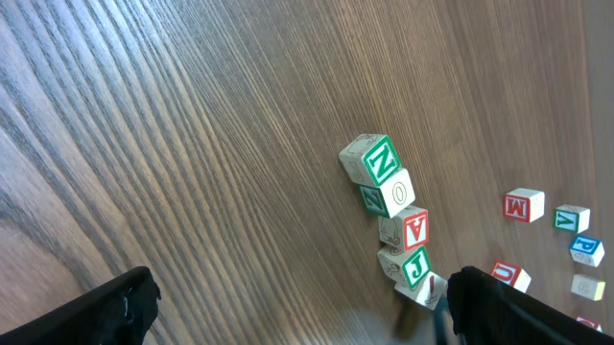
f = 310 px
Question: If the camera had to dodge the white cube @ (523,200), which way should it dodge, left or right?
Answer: left

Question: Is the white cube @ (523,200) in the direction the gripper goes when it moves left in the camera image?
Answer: no

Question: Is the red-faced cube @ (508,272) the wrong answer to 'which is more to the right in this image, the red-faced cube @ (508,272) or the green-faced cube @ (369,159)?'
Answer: no

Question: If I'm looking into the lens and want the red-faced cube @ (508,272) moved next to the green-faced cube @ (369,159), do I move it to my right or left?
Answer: right

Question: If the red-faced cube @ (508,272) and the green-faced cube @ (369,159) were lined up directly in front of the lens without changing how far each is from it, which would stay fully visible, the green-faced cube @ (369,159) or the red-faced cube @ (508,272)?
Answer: the green-faced cube

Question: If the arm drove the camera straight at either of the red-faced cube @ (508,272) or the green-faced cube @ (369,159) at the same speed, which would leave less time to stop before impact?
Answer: the green-faced cube

